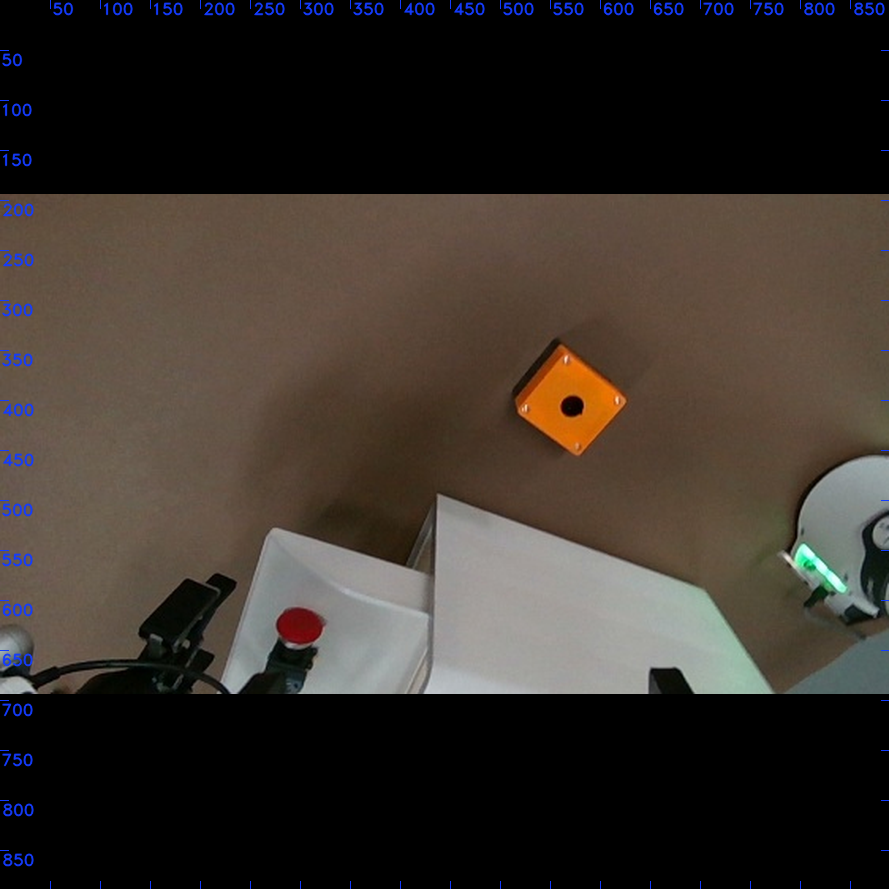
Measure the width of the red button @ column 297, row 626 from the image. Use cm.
4.1
